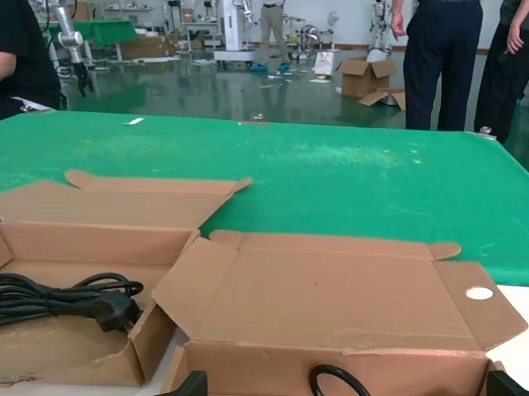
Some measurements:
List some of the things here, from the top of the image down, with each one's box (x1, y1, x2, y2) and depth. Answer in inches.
1. open brown cardboard box: [68, 2, 91, 21], 224.6 in
2. open brown cardboard box: [181, 8, 193, 23], 244.5 in
3. green covered table: [50, 20, 138, 47], 214.7 in
4. open brown cardboard box: [120, 34, 175, 60], 238.6 in
5. open brown cardboard box: [337, 57, 396, 99], 151.5 in
6. open brown cardboard box: [359, 88, 406, 111], 146.8 in

